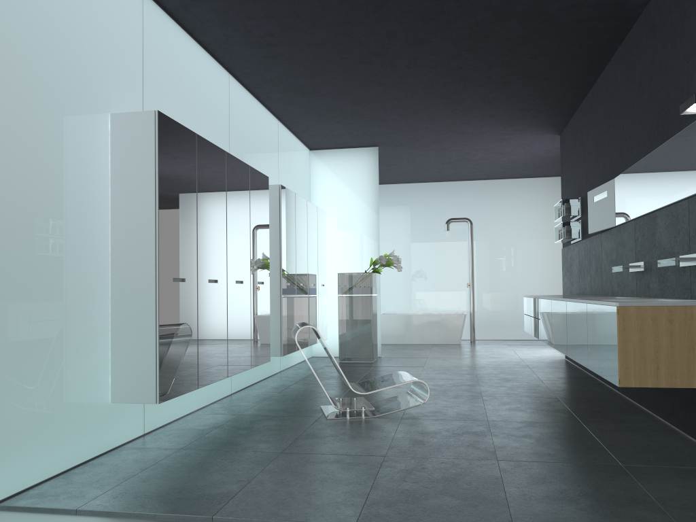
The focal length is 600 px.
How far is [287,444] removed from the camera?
4.66 m

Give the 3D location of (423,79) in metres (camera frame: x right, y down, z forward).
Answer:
(0.94, -2.41, 7.44)

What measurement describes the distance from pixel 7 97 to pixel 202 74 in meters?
3.01

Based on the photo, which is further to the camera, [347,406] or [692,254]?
[347,406]

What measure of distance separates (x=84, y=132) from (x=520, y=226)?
11.4 m

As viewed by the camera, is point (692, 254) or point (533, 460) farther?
point (692, 254)

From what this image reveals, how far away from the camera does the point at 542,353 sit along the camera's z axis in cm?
1110

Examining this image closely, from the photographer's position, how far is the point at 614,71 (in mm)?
6728

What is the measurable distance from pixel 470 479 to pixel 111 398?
106 inches

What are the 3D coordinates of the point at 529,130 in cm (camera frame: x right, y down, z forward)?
(298, -236, 988)

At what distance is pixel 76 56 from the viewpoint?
167 inches

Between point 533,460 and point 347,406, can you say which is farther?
point 347,406

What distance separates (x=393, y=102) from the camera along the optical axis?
836 cm

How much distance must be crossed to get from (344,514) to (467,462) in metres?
1.26

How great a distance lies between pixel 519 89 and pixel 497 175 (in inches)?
235

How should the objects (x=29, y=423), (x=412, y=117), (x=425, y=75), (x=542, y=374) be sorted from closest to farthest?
(x=29, y=423) < (x=425, y=75) < (x=542, y=374) < (x=412, y=117)

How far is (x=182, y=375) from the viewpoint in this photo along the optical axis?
489cm

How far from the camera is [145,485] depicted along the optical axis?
3.71m

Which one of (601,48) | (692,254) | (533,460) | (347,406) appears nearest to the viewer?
(533,460)

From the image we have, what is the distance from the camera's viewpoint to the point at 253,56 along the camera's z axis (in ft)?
21.8

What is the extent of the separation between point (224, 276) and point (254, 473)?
7.69ft

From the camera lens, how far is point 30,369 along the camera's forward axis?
12.2ft

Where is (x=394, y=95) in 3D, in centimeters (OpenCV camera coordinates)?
(62, -238, 804)
